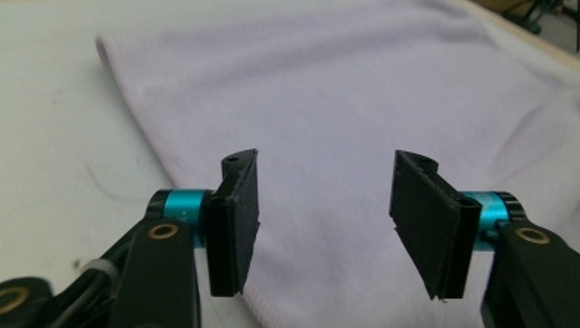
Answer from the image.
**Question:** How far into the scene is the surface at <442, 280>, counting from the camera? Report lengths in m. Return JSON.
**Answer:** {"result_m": 0.075}

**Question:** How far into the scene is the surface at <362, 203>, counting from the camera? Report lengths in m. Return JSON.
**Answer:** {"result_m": 0.182}

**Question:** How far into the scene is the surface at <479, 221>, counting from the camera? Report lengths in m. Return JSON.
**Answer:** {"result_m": 0.070}

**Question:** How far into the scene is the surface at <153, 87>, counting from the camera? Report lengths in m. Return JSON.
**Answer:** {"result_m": 0.216}

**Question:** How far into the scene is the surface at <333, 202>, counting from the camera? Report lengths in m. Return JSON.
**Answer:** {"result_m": 0.180}

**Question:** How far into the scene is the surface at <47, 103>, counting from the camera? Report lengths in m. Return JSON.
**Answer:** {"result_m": 0.192}

